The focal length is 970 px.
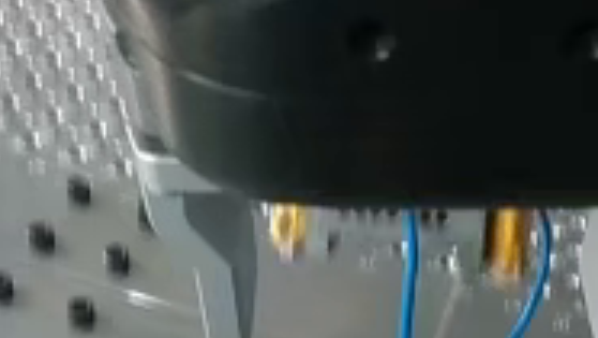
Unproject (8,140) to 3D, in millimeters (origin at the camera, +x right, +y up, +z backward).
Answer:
(-121, 11, -417)

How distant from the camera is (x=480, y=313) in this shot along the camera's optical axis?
37.0cm

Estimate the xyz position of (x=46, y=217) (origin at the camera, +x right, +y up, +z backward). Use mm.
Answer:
(-97, -19, -382)

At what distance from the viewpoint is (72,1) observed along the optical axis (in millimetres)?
515

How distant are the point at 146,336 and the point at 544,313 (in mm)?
154

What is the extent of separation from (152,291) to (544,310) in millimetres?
151

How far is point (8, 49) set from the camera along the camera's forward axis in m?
0.471

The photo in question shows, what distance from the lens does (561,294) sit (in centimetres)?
38.5

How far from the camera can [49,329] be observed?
1.101ft

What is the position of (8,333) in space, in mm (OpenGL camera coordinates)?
(-98, -56, -332)

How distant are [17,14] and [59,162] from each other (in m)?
0.120

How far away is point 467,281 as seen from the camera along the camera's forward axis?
38.3cm

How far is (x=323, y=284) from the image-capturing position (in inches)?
14.63

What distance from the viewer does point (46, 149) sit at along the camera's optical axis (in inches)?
16.37

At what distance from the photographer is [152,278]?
362 mm
